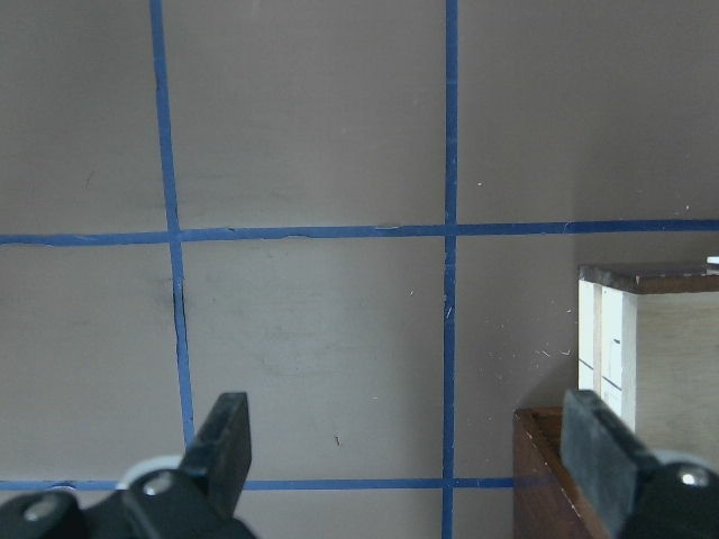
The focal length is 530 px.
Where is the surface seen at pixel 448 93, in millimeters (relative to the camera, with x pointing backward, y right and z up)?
(-433, 66, 144)

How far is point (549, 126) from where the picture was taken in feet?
1.43

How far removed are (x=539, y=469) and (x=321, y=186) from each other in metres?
0.28

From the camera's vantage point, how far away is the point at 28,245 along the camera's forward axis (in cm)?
45.7

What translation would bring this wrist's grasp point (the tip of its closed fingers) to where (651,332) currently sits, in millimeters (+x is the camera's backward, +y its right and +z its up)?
(-178, 170, -3)

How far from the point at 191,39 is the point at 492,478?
0.47m

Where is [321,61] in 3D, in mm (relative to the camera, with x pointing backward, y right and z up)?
(-430, -38, 170)

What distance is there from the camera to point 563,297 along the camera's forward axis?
1.505ft

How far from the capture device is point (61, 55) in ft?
1.42

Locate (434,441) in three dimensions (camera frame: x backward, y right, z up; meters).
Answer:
(-0.481, 0.060, -0.159)

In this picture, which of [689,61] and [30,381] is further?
[30,381]

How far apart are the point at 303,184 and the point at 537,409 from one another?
28.7cm

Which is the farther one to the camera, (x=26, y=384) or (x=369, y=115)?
(x=26, y=384)

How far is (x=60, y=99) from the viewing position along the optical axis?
437 mm

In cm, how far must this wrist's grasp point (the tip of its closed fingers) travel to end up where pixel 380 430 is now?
33.9

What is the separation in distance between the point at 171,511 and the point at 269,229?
1.227ft

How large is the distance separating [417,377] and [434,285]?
0.280 feet

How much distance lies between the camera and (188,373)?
0.47 meters

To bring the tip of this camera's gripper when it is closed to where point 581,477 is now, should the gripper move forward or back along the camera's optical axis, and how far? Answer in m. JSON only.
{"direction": "back", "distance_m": 0.029}

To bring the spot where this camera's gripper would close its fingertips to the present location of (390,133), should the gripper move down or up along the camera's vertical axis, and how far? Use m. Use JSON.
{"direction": "up", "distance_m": 0.152}

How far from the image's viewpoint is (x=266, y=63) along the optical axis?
0.43 meters

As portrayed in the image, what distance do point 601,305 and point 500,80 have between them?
0.21 meters

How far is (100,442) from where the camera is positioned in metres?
0.49

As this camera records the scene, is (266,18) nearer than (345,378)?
Yes

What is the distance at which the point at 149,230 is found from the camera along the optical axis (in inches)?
17.87
